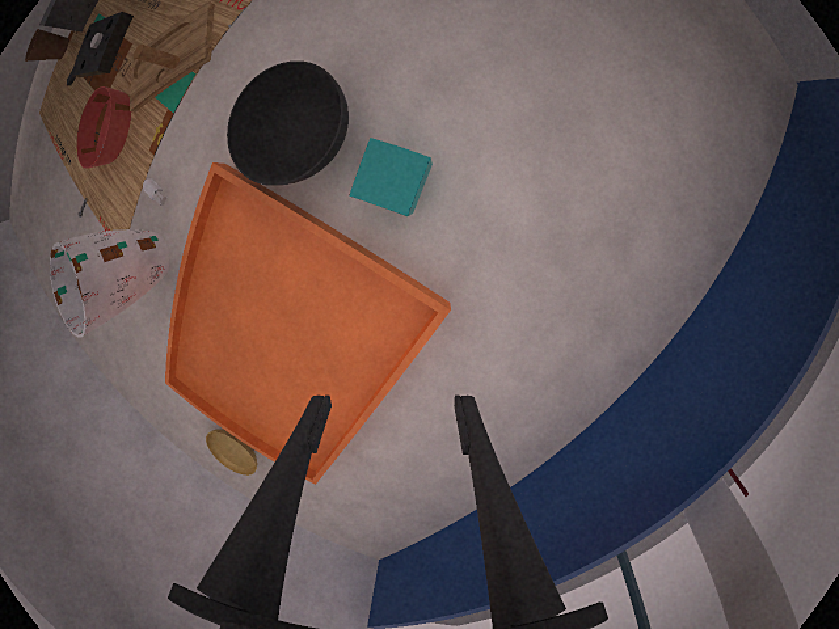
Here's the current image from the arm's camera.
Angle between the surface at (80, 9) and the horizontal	89°
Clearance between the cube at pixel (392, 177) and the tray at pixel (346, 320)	39 mm
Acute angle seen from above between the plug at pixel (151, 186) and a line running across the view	40°
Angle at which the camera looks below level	68°
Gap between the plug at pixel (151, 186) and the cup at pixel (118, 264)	34 mm
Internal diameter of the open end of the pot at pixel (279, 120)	100 mm
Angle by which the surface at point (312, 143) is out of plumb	90°
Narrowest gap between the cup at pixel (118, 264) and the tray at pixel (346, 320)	29 mm
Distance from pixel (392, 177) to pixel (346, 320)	143 mm
